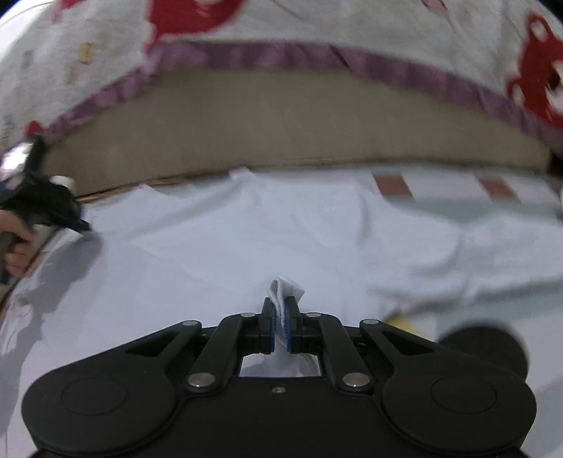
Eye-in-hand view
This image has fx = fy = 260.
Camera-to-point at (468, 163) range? ~37.5 centimeters
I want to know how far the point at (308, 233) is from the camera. ~28.6 centimeters
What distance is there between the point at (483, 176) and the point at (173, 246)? ~50.1 centimeters
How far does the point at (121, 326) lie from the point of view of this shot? ~21.0 centimeters
